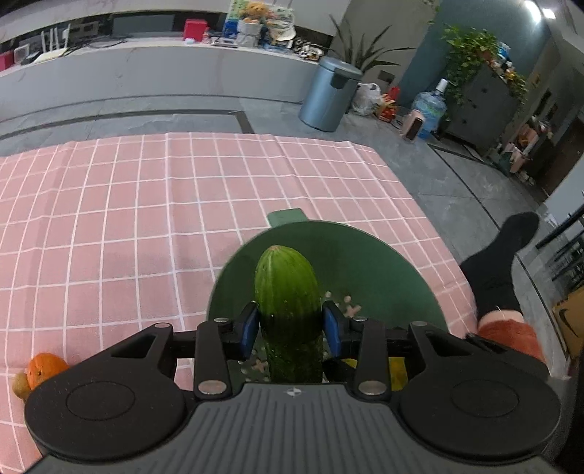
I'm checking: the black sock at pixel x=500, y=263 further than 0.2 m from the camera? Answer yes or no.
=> Yes
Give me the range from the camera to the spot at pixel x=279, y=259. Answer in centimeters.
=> About 12.9 cm.
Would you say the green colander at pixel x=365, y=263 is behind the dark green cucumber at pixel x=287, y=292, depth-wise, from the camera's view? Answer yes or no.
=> Yes
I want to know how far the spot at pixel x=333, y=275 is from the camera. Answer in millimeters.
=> Estimated at 264 mm.
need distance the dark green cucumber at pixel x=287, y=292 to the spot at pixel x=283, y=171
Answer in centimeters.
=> Roughly 29.7 cm in a straight line.
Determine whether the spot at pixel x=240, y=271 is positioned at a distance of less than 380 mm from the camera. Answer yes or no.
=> Yes
